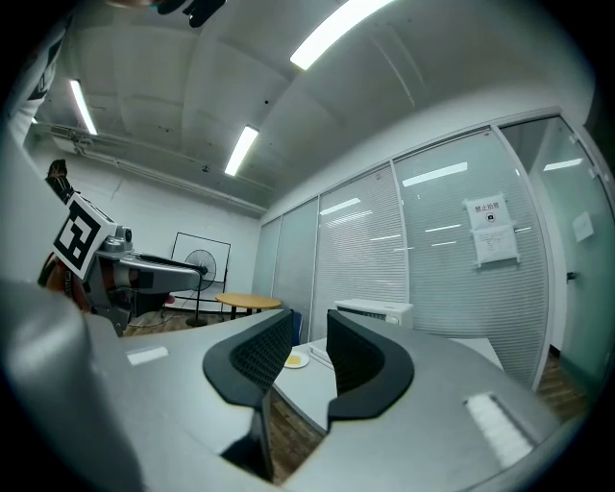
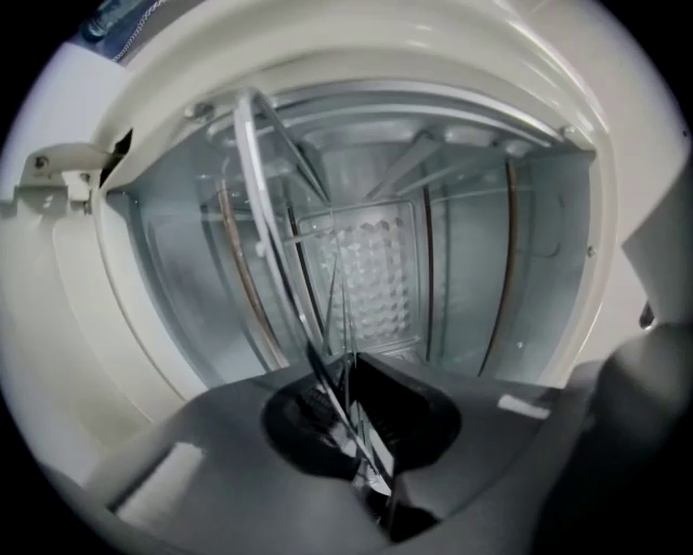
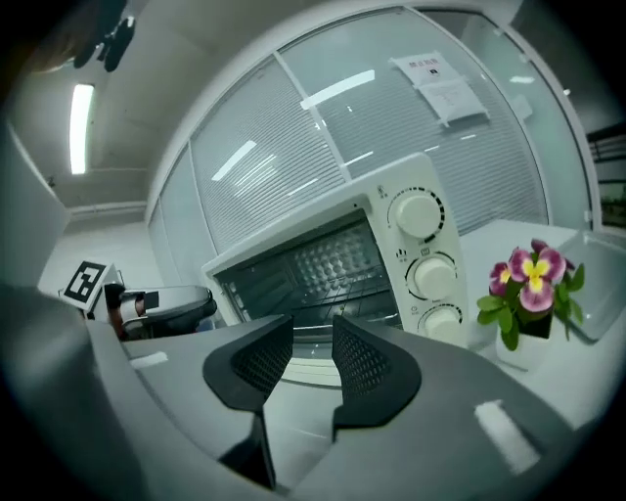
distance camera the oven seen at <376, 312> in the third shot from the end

Its depth is about 63 centimetres.

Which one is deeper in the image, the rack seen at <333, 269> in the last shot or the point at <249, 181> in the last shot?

The point at <249, 181> in the last shot sits farther back.

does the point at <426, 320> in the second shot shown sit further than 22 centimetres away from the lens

yes

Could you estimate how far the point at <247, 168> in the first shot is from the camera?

It's about 317 centimetres away.

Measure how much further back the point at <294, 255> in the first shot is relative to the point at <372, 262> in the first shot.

97 centimetres, approximately.

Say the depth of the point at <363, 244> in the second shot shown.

The camera is 26 centimetres from the point at <363, 244> in the second shot shown.

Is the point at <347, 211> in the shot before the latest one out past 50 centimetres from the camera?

no

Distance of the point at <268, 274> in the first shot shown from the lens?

Close to 275 centimetres.

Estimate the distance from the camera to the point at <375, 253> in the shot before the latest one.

I'd say 27 centimetres.

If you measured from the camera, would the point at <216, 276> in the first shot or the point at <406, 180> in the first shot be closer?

The nearer one is the point at <406, 180> in the first shot.

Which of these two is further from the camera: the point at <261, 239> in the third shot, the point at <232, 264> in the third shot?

The point at <232, 264> in the third shot, by depth.

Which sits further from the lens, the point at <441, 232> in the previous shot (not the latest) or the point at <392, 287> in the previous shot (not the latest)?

Looks like the point at <392, 287> in the previous shot (not the latest).

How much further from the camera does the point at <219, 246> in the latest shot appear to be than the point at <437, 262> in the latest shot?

The point at <219, 246> in the latest shot sits 91 centimetres further back.

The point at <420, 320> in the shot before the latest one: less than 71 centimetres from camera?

yes

